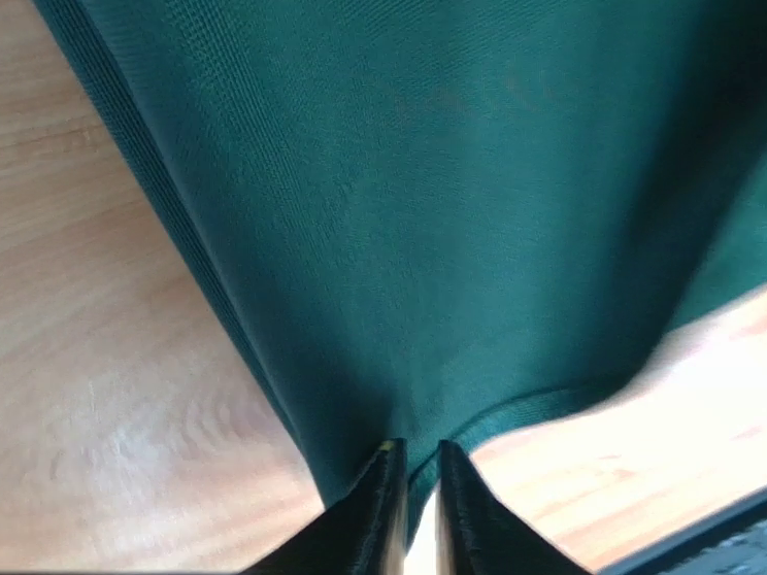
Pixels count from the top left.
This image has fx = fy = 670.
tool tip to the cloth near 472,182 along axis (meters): 0.030
